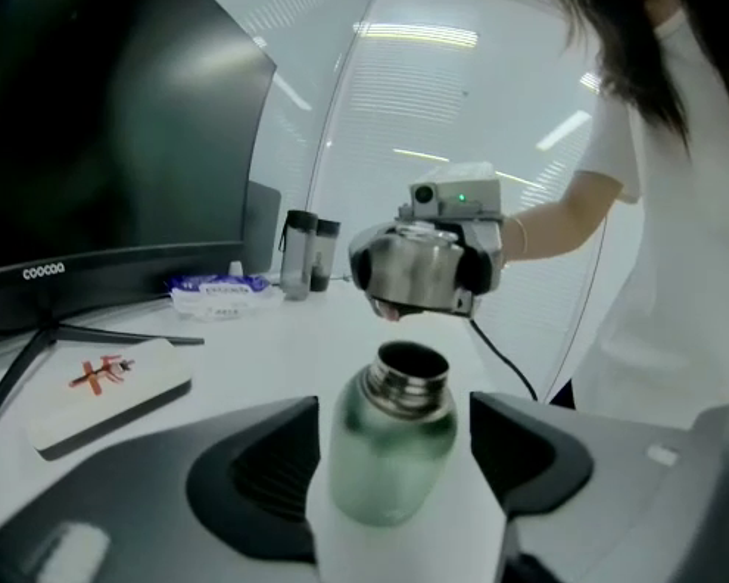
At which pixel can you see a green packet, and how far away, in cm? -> I'd need a view that shows the green packet, and this one doesn't.
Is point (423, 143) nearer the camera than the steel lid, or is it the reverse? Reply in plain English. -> Of point (423, 143) and the steel lid, nearest the camera position is the steel lid.
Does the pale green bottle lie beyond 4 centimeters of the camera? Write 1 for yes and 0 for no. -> 1
